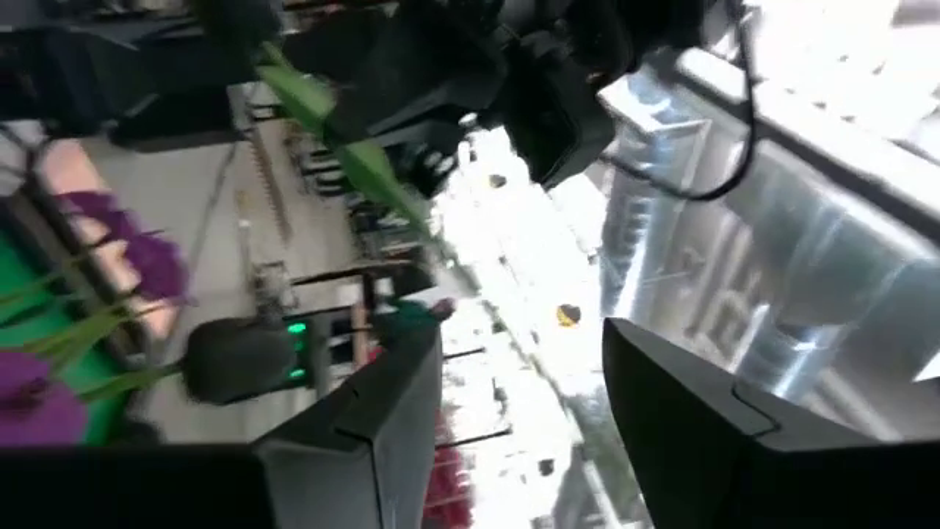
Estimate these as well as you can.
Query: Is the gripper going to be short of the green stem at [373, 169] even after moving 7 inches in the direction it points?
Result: No.
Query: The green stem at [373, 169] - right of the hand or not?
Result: No.
